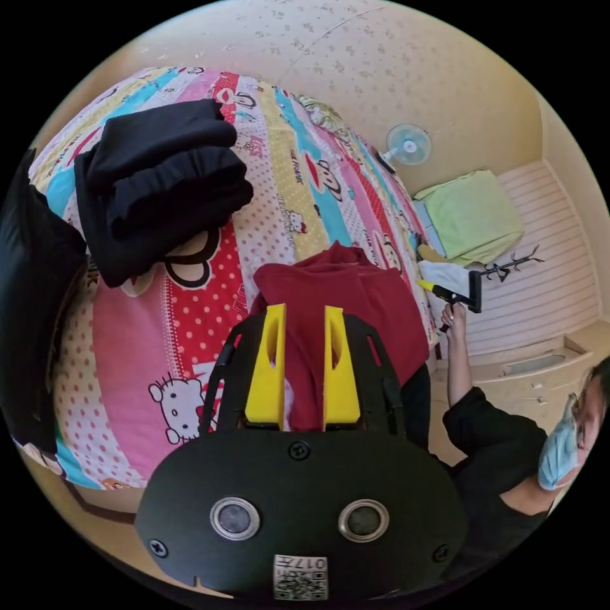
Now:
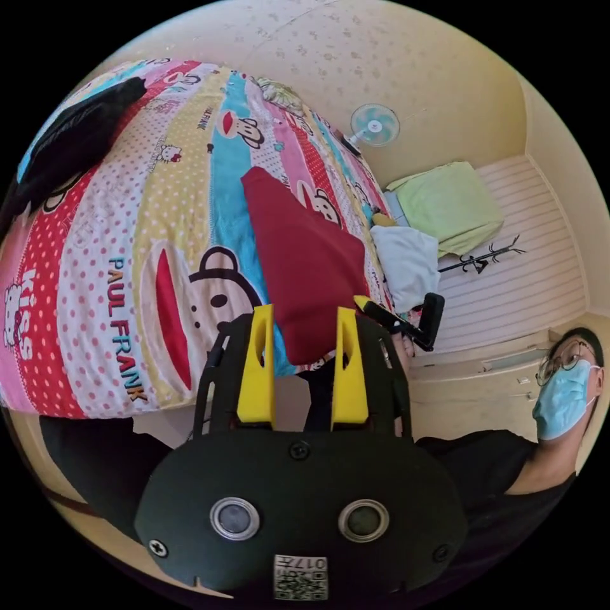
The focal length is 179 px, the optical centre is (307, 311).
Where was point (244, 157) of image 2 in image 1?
[339, 217]
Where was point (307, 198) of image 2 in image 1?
[381, 248]
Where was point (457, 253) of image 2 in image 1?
[482, 262]
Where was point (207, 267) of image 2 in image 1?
hidden
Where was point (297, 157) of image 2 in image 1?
[365, 202]
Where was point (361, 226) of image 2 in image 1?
[411, 260]
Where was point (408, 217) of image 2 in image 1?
[436, 227]
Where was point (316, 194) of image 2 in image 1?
[384, 241]
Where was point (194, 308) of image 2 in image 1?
hidden
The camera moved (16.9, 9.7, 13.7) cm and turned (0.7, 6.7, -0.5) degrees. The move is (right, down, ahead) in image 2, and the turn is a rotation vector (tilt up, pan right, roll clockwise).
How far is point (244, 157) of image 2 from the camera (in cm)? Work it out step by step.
Match in image 1: (339, 217)
Lens distortion: too large to triangulate
Depth by eye ~ 28.5 cm
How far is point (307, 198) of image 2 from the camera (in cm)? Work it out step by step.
Match in image 1: (381, 248)
Lens distortion: too large to triangulate
Depth by eye ~ 39.7 cm
